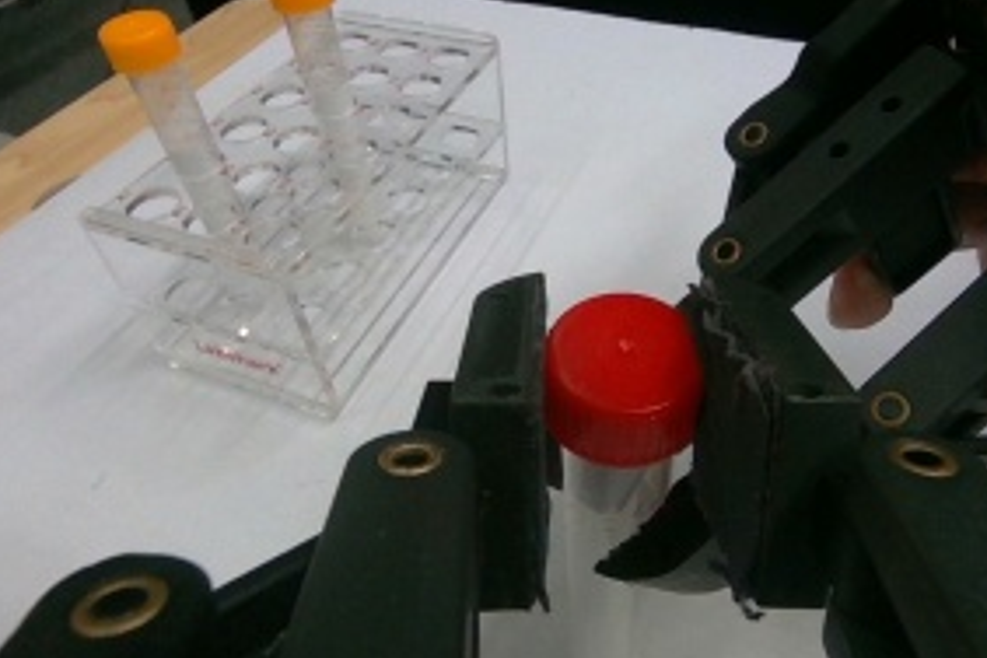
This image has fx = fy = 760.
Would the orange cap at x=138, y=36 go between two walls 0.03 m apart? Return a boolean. True
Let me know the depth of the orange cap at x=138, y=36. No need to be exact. Somewhere near 22 cm.
